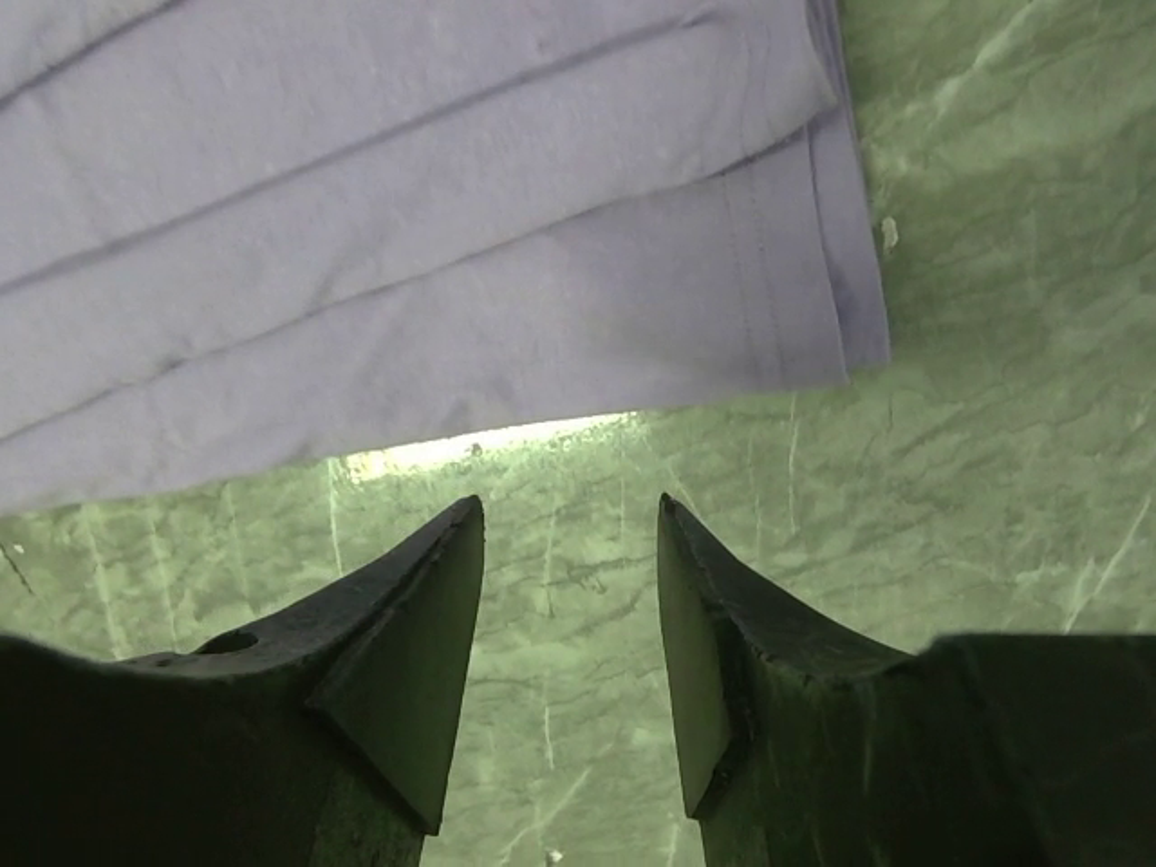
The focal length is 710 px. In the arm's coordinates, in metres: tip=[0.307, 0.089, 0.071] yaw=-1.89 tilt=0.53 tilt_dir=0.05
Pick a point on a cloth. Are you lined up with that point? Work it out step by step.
Cloth: at (728, 284)
Where the gripper would land: (619, 415)
Gap right in the picture ~ 0.028 m
Gap up in the picture ~ 0.039 m
Picture right, in the arm's axes = (cos(yaw), sin(yaw)) = (cos(-1.89), sin(-1.89)) = (-0.314, -0.949)
Picture up, in the arm's axes = (-sin(yaw), cos(yaw)) = (0.949, -0.314)
Move = gap right * picture right + gap up * picture up = 0.028 * (-0.314, -0.949) + 0.039 * (0.949, -0.314) = (0.028, -0.039) m
Target = tip + move = (0.307, 0.089) + (0.028, -0.039) = (0.335, 0.050) m
Distance to move = sqrt(0.028**2 + (-0.039)**2) = 0.048 m
Lined up (within 0.02 m)? 0.048 >= 0.02, so no
